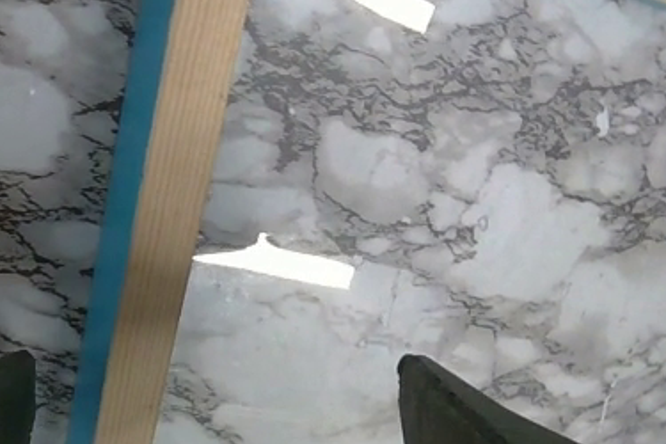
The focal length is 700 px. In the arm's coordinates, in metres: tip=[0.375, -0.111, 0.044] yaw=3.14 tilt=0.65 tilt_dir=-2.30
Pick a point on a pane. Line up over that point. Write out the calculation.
Pane: at (555, 183)
Going straight down, the gripper lands at: (175, 325)
Error right in the picture ≈ 0.126 m
Error up in the picture ≈ 0.020 m
Picture right, in the arm's axes = (cos(yaw), sin(yaw)) = (cos(3.14), sin(3.14)) = (-1.000, 0.002)
Picture up, in the arm's axes = (-sin(yaw), cos(yaw)) = (-0.002, -1.000)
Move = error right × picture right + error up × picture up = 0.126 × (-1.000, 0.002) + 0.020 × (-0.002, -1.000) = (-0.126, -0.020) m
Target = tip + move = (0.375, -0.111) + (-0.126, -0.020) = (0.249, -0.131) m
Length of the move = √((-0.126)² + (-0.020)²) = 0.128 m
Lined up already (within 0.02 m)? 0.128 ≥ 0.02, so no
